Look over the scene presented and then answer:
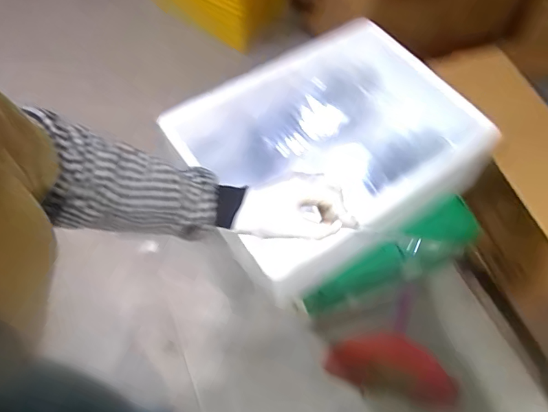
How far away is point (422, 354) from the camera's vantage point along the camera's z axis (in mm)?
1268

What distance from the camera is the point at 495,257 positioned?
124.7cm

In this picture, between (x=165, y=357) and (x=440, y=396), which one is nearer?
(x=440, y=396)

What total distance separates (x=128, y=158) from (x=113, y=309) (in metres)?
1.097

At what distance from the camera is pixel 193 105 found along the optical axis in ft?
3.009

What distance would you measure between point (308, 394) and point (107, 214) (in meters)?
1.018

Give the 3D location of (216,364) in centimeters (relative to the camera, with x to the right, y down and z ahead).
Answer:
(-17.3, 47.9, 136.5)

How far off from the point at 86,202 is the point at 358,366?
1045 mm

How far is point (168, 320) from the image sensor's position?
142.6cm

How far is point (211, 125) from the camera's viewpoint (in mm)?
930

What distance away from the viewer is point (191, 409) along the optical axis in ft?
4.290

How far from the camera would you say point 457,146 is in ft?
2.979

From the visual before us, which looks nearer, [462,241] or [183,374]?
[462,241]

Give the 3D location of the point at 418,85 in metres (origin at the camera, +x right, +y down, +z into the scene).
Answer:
(0.318, -0.266, 0.966)

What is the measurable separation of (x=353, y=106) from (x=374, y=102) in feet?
0.295

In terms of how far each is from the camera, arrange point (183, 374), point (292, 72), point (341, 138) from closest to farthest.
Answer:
1. point (292, 72)
2. point (341, 138)
3. point (183, 374)

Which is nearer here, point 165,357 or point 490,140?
point 490,140

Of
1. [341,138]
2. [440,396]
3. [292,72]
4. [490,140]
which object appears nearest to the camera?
[490,140]

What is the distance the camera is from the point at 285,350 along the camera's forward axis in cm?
135.0

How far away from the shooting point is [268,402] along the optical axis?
4.232 feet

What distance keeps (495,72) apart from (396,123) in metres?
0.289

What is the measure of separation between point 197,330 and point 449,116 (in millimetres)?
971

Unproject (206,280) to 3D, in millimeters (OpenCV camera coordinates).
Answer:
(-215, 240, 1453)
